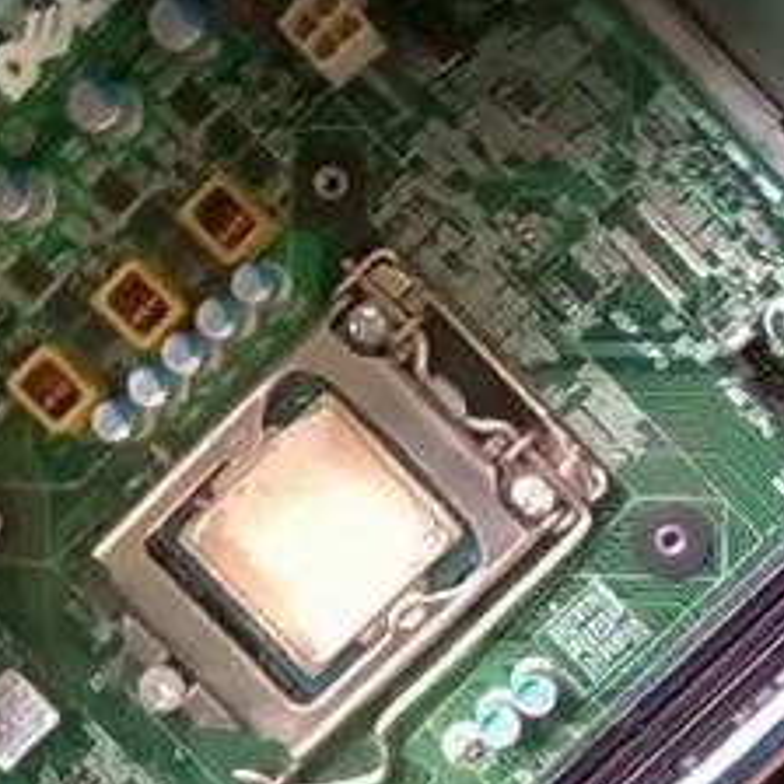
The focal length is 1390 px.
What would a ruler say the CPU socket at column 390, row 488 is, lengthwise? Around 6.8 centimetres, longest side.
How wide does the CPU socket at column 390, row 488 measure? Looks like 4.8 centimetres.
